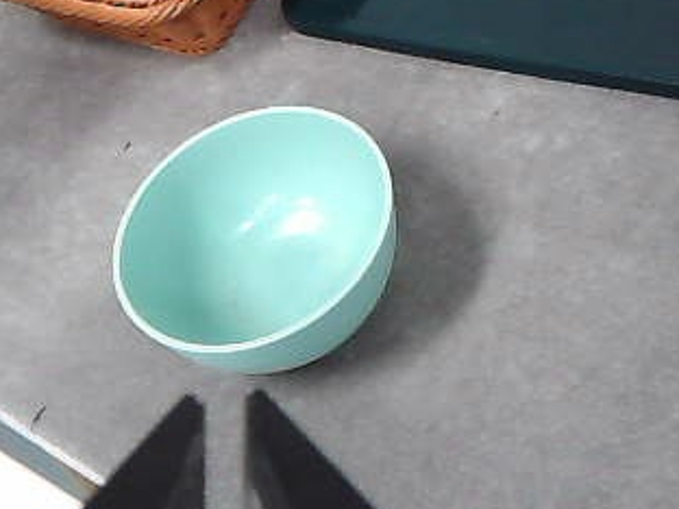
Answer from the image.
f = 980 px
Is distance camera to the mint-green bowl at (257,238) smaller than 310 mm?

No.

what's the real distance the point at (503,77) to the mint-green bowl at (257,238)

138 mm.

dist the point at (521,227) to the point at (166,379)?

165 mm.

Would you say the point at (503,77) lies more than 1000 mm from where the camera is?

No.

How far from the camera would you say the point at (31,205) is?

520 mm.

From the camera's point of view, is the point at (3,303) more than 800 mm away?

No.

